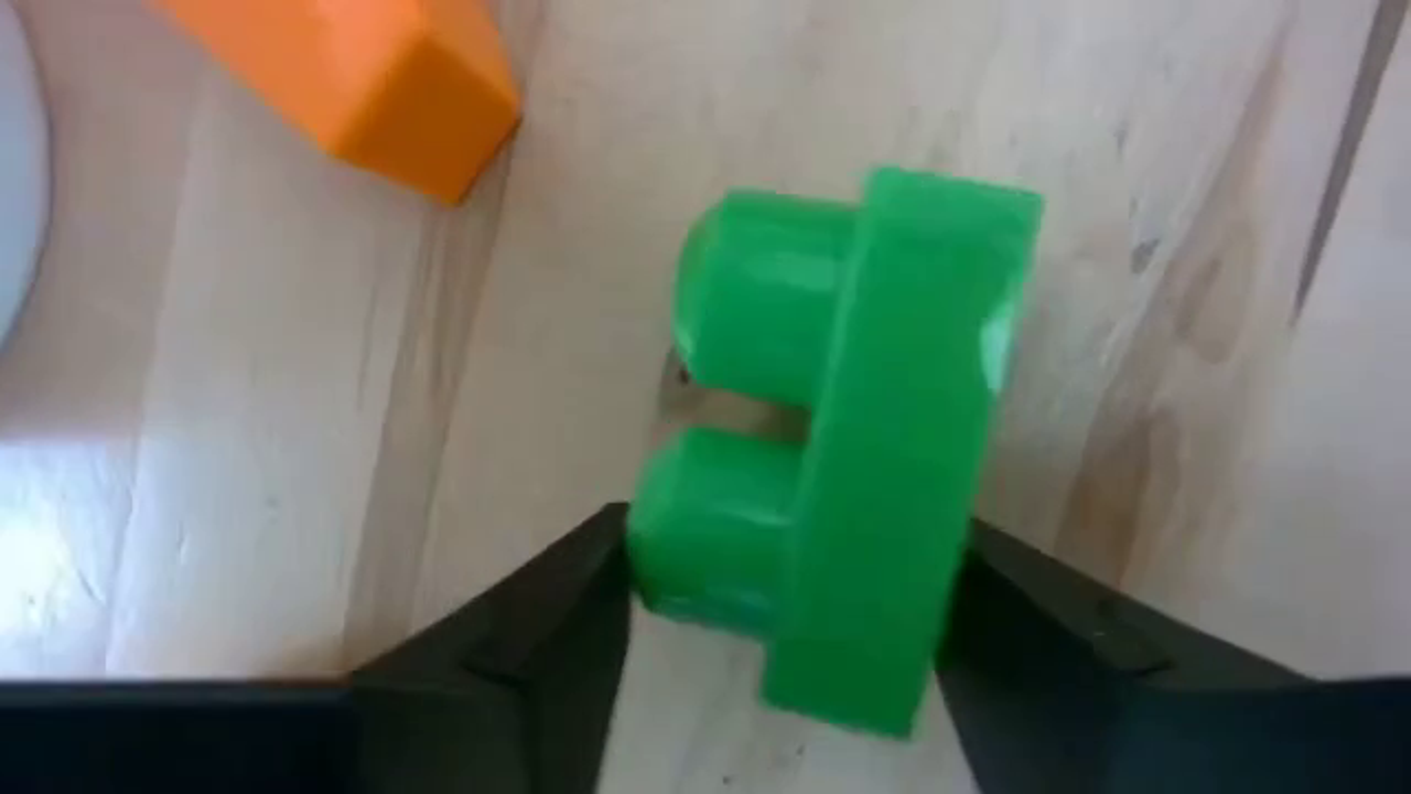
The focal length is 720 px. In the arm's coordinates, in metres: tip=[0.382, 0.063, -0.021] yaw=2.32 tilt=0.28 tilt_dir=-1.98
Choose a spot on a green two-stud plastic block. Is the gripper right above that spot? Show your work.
Green two-stud plastic block: pixel (849, 442)
Going straight down, the gripper lands at: (777, 528)
Gap right in the picture ≈ 0.008 m
Gap up in the picture ≈ 0.019 m
Picture right, in the arm's axes = (cos(yaw), sin(yaw)) = (cos(2.32), sin(2.32)) = (-0.681, 0.732)
Picture up, in the arm's axes = (-sin(yaw), cos(yaw)) = (-0.732, -0.681)
Move = gap right × picture right + gap up × picture up = 0.008 × (-0.681, 0.732) + 0.019 × (-0.732, -0.681) = (-0.019, -0.007) m
Goal = tip + move = (0.382, 0.063) + (-0.019, -0.007) = (0.363, 0.056) m
Distance to move = √((-0.019)² + (-0.007)²) = 0.02025 m
Lined up (within 0.02 m)? 0.02025 ≥ 0.02, so no
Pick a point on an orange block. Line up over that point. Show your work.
Orange block: pixel (351, 80)
Going straight down, the gripper lands at: (777, 528)
Gap right in the picture ≈ -0.048 m
Gap up in the picture ≈ 0.058 m
Picture right, in the arm's axes = (cos(yaw), sin(yaw)) = (cos(2.32), sin(2.32)) = (-0.681, 0.732)
Picture up, in the arm's axes = (-sin(yaw), cos(yaw)) = (-0.732, -0.681)
Move = gap right × picture right + gap up × picture up = -0.048 × (-0.681, 0.732) + 0.058 × (-0.732, -0.681) = (-0.010, -0.075) m
Goal = tip + move = (0.382, 0.063) + (-0.010, -0.075) = (0.372, -0.012) m
Distance to move = √((-0.010)² + (-0.075)²) = 0.076 m
Lined up already (within 0.02 m)? 0.076 ≥ 0.02, so no
